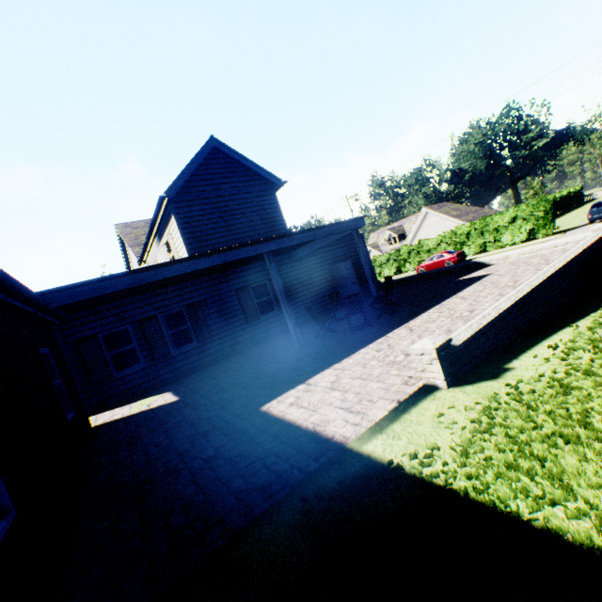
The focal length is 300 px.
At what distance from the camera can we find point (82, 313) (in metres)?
10.4

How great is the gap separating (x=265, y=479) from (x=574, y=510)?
8.79 ft

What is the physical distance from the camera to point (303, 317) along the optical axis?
15.1 metres

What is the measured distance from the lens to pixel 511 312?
5.65m

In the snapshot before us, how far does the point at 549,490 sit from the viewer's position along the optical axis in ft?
7.16

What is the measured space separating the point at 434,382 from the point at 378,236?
2189 inches

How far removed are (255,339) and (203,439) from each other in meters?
8.62

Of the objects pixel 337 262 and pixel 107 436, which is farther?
pixel 337 262

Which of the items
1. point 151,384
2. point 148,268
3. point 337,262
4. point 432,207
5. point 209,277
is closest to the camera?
point 148,268

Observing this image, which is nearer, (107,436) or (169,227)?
(107,436)

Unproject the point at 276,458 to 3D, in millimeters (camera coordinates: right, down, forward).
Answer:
(-308, 1944, 3715)

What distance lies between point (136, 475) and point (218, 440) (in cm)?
128

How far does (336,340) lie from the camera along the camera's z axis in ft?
28.7

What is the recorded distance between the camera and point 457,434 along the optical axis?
3.24 meters

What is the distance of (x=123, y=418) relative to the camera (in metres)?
8.38

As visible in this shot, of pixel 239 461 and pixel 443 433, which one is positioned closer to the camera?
pixel 443 433

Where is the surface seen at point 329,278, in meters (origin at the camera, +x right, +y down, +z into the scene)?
(1.56, -1.20, 16.33)

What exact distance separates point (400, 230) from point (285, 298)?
46134mm

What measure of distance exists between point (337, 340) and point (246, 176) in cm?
988

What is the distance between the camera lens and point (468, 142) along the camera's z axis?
77250 millimetres

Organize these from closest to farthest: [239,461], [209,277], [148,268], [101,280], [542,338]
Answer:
[239,461] → [542,338] → [101,280] → [148,268] → [209,277]

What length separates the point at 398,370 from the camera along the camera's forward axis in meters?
5.11

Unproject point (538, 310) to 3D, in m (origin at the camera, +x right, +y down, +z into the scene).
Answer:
(4.96, 0.21, 6.28)
